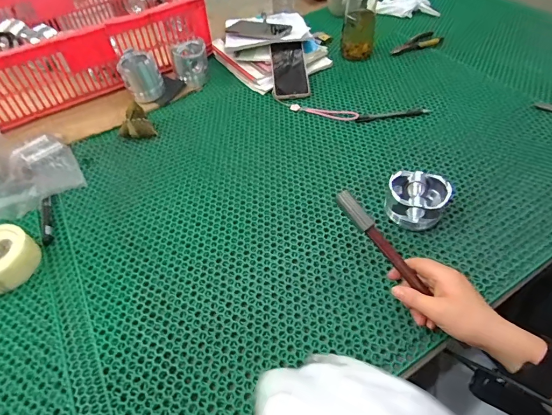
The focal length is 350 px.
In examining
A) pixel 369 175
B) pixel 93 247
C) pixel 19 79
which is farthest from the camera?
pixel 19 79

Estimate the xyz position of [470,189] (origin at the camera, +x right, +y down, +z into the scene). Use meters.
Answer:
(0.318, -0.029, 0.578)

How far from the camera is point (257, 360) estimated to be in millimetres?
432

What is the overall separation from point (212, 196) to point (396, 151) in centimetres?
34.5

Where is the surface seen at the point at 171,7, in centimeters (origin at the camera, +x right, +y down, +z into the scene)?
(-23.5, -45.1, 79.9)

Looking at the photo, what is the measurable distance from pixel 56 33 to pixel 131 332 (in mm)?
800

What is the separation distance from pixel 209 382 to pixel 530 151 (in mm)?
649

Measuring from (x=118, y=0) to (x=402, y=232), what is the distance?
40.20 inches

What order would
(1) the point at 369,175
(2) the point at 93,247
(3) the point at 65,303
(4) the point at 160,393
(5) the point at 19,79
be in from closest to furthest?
(4) the point at 160,393 → (3) the point at 65,303 → (2) the point at 93,247 → (1) the point at 369,175 → (5) the point at 19,79

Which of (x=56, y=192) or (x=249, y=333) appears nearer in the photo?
(x=249, y=333)

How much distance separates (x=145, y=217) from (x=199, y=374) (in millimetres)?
280

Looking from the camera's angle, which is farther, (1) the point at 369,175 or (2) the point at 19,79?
(2) the point at 19,79

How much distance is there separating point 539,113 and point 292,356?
0.658 m

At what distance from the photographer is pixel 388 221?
21.61 inches

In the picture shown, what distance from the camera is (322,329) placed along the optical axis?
0.453 metres

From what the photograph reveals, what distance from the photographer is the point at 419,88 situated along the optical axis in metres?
0.770

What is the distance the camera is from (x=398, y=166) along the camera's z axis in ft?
2.065

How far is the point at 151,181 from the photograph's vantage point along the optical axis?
65.0cm

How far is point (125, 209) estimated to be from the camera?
60.6 centimetres

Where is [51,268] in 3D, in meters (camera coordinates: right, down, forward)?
(-0.343, 0.093, 0.542)

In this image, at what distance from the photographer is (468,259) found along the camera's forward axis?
0.502 metres

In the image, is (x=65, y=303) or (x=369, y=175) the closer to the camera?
(x=65, y=303)

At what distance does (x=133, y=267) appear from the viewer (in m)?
0.531
